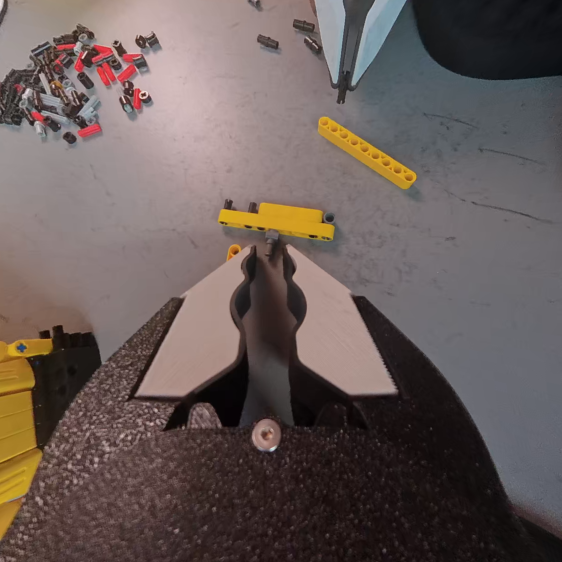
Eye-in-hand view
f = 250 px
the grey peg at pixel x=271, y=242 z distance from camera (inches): 5.9
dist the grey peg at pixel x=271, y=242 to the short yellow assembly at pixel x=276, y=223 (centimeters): 1.2
